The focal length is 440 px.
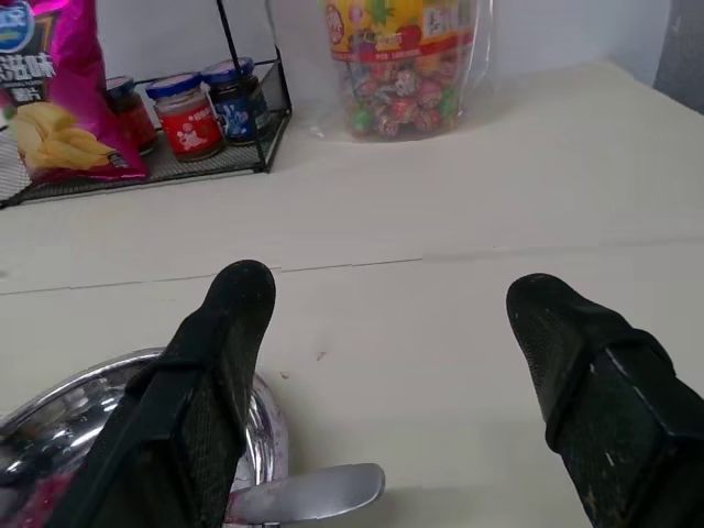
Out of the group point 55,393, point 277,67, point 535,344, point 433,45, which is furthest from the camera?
point 277,67

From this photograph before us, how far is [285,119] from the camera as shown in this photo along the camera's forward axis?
1.783 ft

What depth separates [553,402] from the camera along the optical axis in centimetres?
8.2

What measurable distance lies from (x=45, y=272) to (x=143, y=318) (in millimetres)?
130

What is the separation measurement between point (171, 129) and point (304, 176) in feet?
0.551

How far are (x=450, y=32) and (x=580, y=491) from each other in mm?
406

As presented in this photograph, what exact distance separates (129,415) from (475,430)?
0.488 ft

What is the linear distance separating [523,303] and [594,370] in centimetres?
2.7

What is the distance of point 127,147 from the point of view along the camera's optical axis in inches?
17.71

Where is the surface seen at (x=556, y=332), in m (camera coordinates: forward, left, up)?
(0.082, -0.040, -0.013)

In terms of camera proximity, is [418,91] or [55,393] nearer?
[55,393]

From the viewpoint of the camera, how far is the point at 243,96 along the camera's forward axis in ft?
1.413

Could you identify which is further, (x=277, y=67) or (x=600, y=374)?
(x=277, y=67)

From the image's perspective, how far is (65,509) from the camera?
2.03 inches

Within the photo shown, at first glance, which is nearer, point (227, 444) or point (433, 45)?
point (227, 444)

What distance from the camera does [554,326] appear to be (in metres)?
0.082

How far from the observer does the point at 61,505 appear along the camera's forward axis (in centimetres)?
5.2

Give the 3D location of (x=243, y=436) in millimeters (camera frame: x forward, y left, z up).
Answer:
(79, 19, -31)

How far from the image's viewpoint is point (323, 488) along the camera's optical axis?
0.456ft

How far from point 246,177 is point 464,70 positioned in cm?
23.6

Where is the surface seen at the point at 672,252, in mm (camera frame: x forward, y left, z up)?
(250, -189, 8)

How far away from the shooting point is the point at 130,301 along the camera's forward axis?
289 mm

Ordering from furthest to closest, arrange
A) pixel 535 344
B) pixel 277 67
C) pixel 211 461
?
1. pixel 277 67
2. pixel 535 344
3. pixel 211 461
